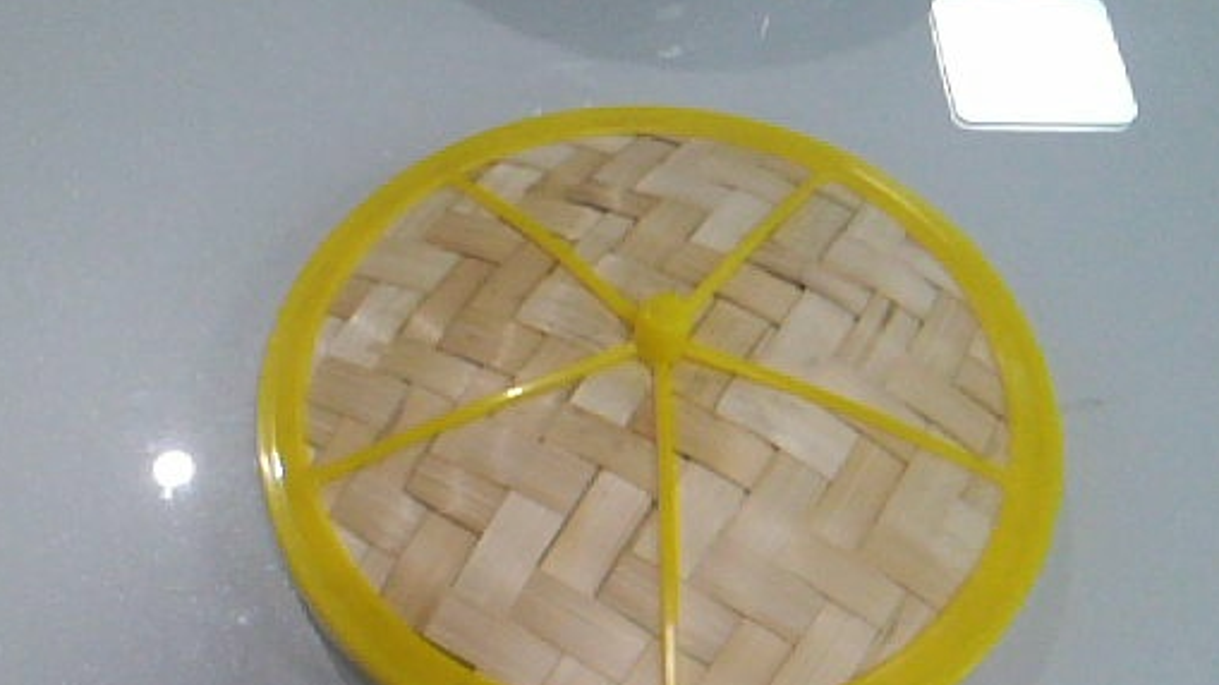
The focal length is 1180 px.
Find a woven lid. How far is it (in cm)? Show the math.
Pixel: (662, 427)
Opposite edges: (267, 370), (1051, 517)
Span in the image = sqrt((1051 - 267)^2 + (517 - 370)^2) = 798 px
Actual span: about 21.1 cm
Depth = focal length * actual span / span in the image = 1180 * 21.1 / 798 = 31.2 cm
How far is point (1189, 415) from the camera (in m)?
0.344
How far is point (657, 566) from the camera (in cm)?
28.4
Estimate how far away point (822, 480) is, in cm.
29.5
